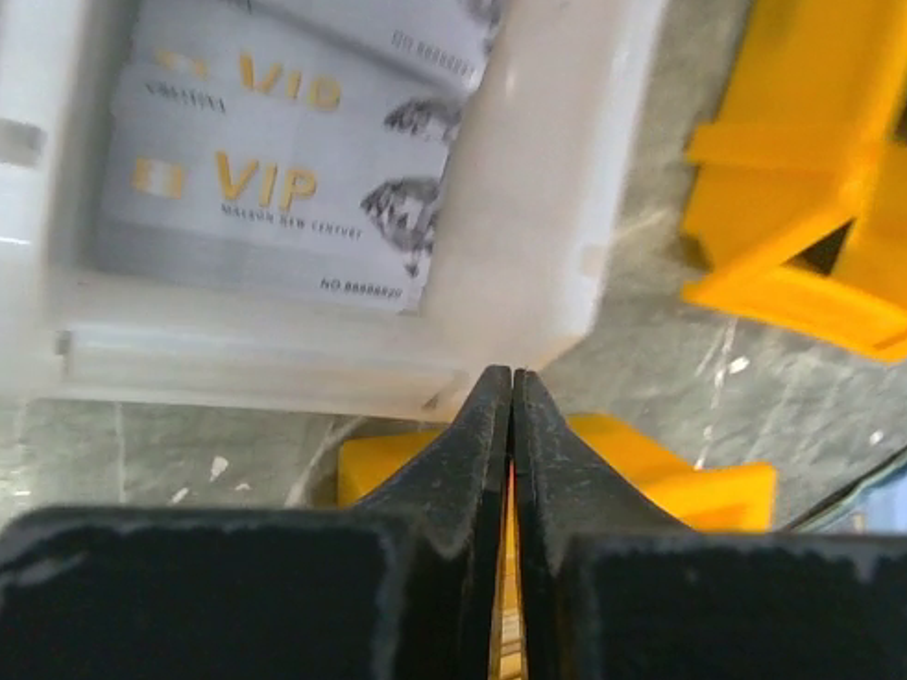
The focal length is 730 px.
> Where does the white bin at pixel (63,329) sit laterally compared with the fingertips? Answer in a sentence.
I'd say 9.5 centimetres to the left.
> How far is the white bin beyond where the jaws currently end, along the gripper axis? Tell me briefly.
Roughly 0.6 centimetres.
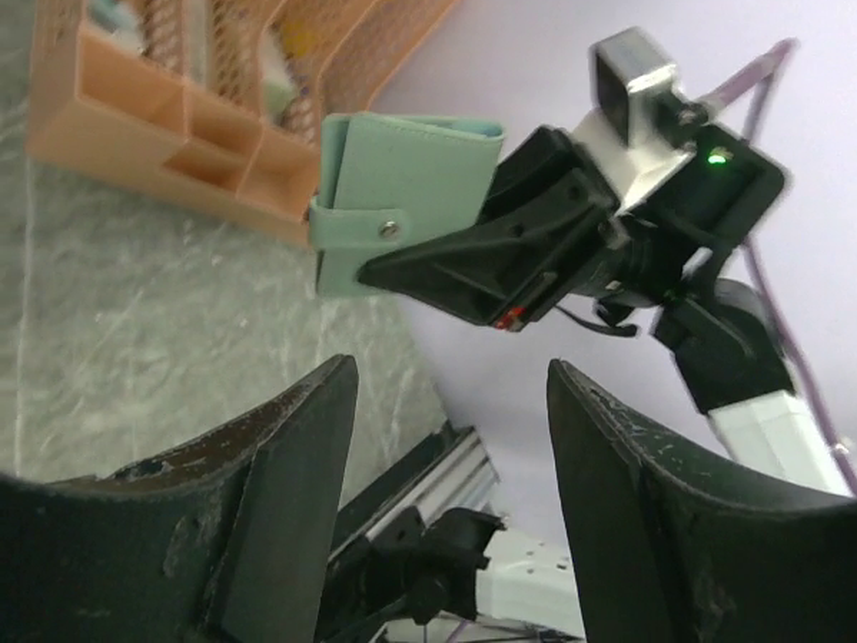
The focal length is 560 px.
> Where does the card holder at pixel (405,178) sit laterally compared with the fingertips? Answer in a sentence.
I'd say 2.5 centimetres to the left.
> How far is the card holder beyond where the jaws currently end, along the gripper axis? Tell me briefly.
Roughly 11.8 centimetres.
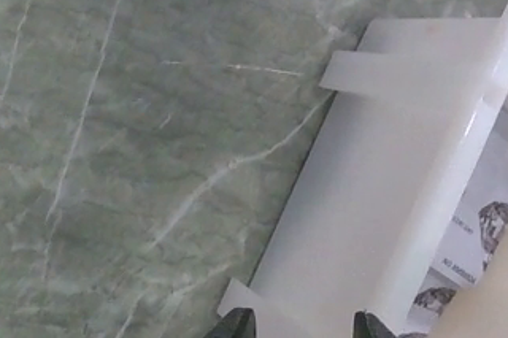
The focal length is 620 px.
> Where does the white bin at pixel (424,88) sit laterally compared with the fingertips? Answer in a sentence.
I'd say 3.2 centimetres to the right.
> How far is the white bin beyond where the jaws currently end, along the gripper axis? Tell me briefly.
Roughly 7.3 centimetres.
